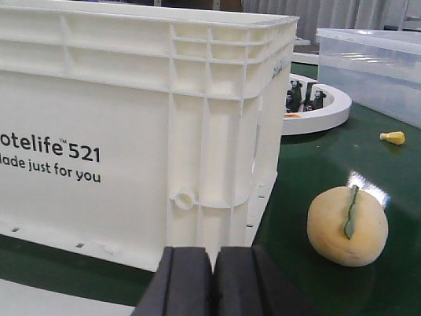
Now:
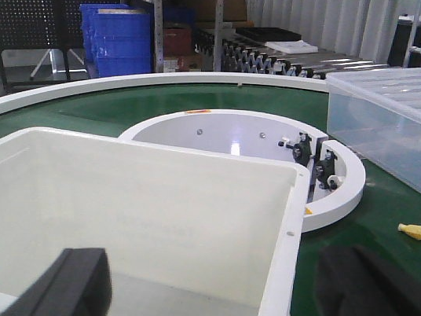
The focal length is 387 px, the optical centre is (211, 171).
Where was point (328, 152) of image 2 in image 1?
[317, 92]
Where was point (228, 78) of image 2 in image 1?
hidden
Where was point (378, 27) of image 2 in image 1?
[368, 22]
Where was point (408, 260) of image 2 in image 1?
[387, 155]
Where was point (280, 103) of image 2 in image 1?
hidden
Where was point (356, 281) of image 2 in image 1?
on the gripper
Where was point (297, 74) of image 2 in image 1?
hidden
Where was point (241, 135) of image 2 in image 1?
hidden
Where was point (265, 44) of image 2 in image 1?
hidden
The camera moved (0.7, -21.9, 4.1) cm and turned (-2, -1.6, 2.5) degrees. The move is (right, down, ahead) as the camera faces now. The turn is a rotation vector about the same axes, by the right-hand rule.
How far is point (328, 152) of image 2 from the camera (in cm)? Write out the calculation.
In image 1: (317, 92)
Lens distortion: small
Corrected for the turn = (317, 92) rotated by (2, 1.6, -2.5) degrees = (326, 72)
Disparity in y = 72 - 152 = -80 px
Pixels from centre = 72 - 171 = -99 px
Depth = (focal length · move down - pixels from centre · move ahead) / disparity = (387 · (-21.9) - (-99) · 4.1) / (-80) = (-8475.3 - (-405.9)) / (-80) = -8069.4 / (-80) = 100.9 cm
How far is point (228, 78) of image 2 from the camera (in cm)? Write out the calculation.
In image 1: hidden, so can't triangulate
Depth by eye ≈ 176.7 cm
